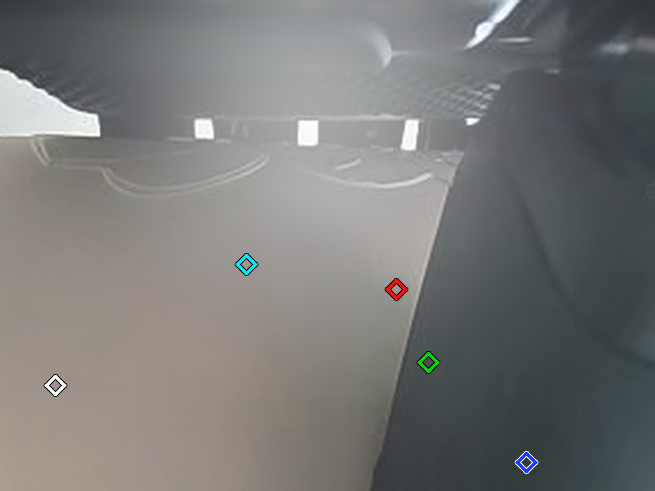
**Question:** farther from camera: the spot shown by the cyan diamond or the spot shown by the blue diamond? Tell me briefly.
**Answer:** The spot shown by the cyan diamond, by depth.

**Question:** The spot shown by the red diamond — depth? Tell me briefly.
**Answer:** Looks like 89 mm.

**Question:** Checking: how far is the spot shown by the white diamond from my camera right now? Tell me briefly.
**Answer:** About 84 mm from the camera.

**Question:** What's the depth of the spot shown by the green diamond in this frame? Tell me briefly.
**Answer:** 71 mm, roughly.

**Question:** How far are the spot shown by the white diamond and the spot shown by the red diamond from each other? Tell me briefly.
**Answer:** 44 mm or so.

